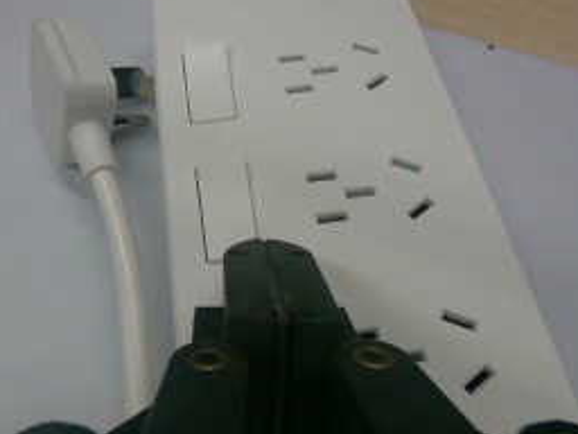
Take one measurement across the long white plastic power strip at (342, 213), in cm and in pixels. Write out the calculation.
Real size ≈ 8.4 cm
Opposite edges: (170, 227), (491, 202)
Apparent size = √((491 - 170)² + (227 - 202)²) = 322 px
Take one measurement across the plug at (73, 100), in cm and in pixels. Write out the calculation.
Real size ≈ 4.3 cm
Opposite edges: (73, 21), (73, 163)
Apparent size = 163 - 21 = 142 px
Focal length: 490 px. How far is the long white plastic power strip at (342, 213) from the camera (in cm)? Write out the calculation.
Distance = focal length · real size / apparent size = 490 · 8.4 / 322 = 12.8 cm
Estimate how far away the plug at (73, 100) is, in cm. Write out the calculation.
Distance = focal length · real size / apparent size = 490 · 4.3 / 142 = 14.8 cm
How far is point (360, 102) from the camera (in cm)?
14.3
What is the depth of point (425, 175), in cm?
13.1
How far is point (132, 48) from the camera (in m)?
0.192
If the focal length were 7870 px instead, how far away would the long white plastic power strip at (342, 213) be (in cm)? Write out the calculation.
Distance = focal length · real size / apparent size = 7870 · 8.4 / 322 = 205.3 cm
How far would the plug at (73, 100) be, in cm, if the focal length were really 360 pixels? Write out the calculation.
Distance = focal length · real size / apparent size = 360 · 4.3 / 142 = 10.9 cm
